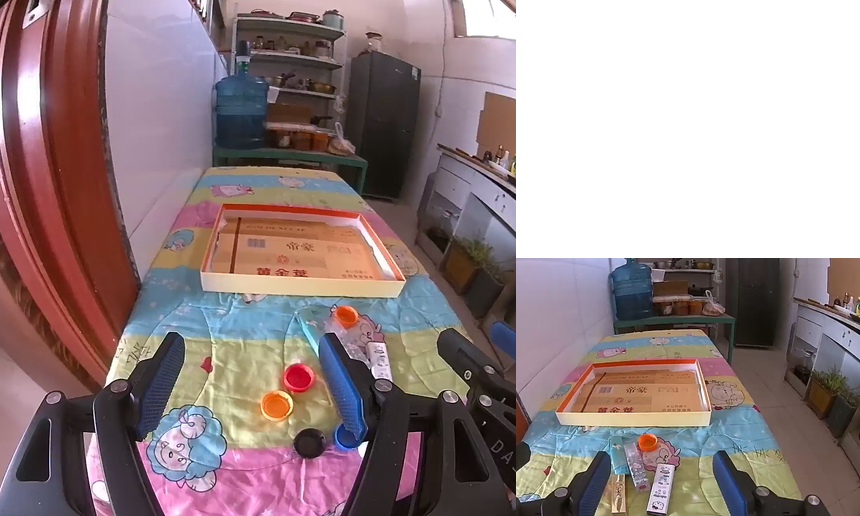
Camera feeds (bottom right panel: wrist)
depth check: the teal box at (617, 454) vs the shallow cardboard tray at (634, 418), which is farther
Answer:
The shallow cardboard tray, by depth.
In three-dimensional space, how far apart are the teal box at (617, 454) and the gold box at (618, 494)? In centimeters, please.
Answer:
The distance is about 8 centimeters.
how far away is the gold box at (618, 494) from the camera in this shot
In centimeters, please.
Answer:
22 centimeters.
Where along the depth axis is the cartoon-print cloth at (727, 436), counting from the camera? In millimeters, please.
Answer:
Roughly 316 millimeters from the viewpoint.
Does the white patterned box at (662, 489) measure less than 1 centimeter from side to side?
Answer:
no
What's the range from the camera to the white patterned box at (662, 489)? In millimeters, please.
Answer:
The white patterned box at (662, 489) sits about 229 millimeters away.
